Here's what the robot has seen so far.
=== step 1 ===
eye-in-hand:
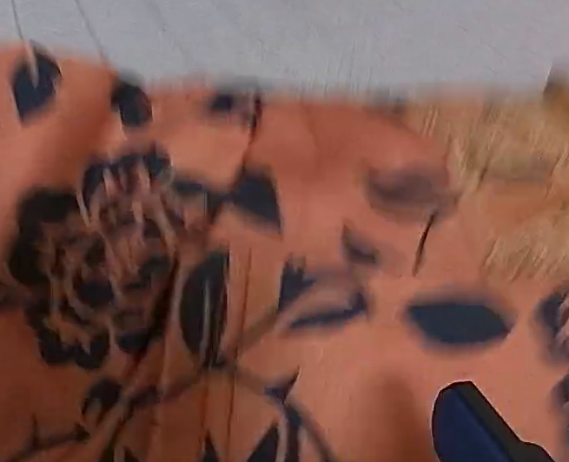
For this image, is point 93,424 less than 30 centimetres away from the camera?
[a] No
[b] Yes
b
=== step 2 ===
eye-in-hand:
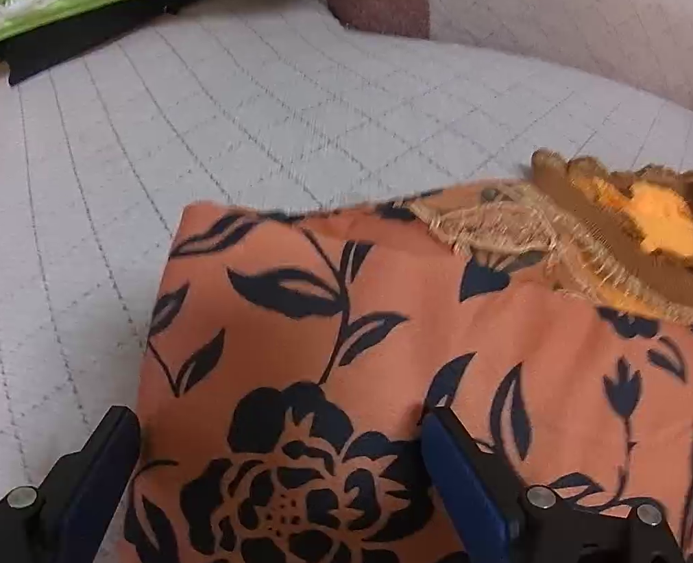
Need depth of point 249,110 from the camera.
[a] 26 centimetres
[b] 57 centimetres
a
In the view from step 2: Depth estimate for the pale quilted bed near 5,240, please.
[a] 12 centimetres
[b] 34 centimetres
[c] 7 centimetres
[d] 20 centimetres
d
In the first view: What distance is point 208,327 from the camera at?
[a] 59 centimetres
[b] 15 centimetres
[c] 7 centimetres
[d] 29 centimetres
b
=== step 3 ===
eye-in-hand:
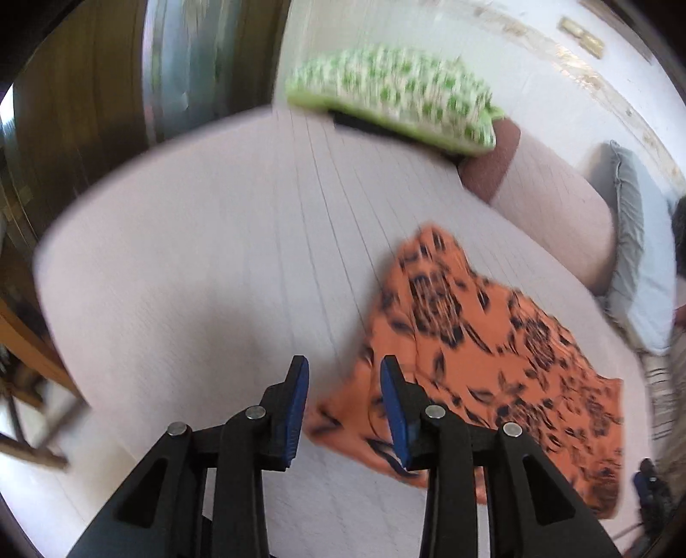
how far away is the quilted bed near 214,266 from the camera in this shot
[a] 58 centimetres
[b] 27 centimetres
b
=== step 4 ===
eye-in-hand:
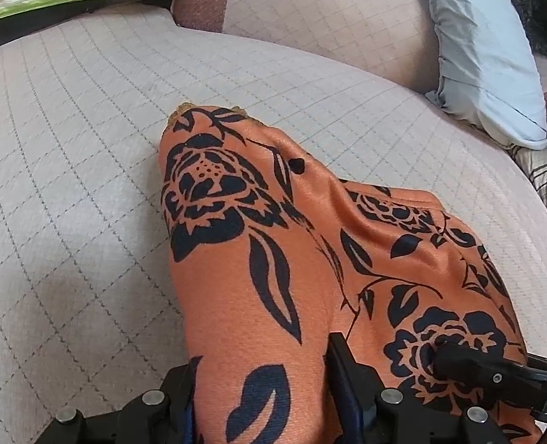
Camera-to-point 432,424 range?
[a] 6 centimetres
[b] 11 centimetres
a
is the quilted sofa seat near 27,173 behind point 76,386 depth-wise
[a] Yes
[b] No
a
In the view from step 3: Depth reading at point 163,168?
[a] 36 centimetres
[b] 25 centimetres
a
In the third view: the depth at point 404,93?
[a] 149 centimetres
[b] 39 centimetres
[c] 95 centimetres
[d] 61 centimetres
b
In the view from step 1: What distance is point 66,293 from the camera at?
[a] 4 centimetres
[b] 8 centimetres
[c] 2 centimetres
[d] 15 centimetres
d
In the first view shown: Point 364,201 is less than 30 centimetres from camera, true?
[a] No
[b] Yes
b
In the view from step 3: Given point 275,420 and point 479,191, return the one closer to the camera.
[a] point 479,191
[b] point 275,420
b
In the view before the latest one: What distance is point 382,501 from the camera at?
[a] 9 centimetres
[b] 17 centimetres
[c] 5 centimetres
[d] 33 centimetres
b
